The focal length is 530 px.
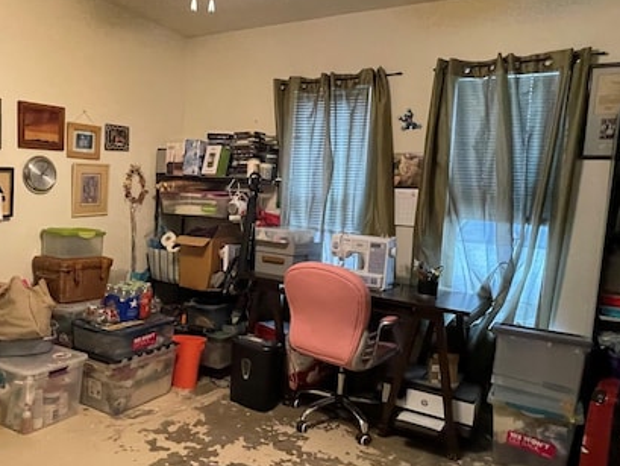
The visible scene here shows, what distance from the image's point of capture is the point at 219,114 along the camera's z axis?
4113 mm

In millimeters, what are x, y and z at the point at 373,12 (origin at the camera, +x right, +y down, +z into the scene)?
(400, -1434, 3555)

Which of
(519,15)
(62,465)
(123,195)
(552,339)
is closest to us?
(62,465)

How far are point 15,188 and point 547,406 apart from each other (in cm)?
309

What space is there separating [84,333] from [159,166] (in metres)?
1.52

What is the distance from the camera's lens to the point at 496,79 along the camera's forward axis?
10.5ft

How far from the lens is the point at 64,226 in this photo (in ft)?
10.9

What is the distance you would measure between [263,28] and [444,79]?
4.63 ft

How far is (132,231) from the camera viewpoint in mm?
3872

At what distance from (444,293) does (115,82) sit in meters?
2.60

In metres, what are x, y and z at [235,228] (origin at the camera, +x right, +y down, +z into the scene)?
(-0.56, -0.03, 3.89)

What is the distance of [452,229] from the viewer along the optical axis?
11.0 feet

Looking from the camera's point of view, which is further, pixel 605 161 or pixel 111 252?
pixel 111 252

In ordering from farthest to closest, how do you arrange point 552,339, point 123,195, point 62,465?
point 123,195
point 552,339
point 62,465

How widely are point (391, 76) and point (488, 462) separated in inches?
90.6

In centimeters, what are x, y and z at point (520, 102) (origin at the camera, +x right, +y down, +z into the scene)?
(117, -73, 318)

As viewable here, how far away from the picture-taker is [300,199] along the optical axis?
3784 millimetres

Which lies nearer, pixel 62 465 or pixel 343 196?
pixel 62 465

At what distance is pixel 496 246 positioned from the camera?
10.6 ft

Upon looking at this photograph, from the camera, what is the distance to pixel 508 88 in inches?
125

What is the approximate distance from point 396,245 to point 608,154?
3.94 ft

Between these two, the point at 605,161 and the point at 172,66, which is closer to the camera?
the point at 605,161

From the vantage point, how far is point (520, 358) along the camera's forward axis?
9.06 ft
